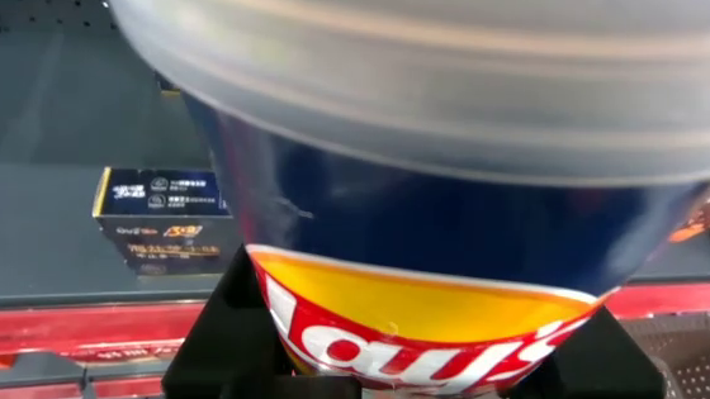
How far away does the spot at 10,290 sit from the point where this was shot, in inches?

Approximately 12.0 inches

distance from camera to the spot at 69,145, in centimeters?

Approximately 37.0 centimeters

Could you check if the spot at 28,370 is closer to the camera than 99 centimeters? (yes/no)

Yes

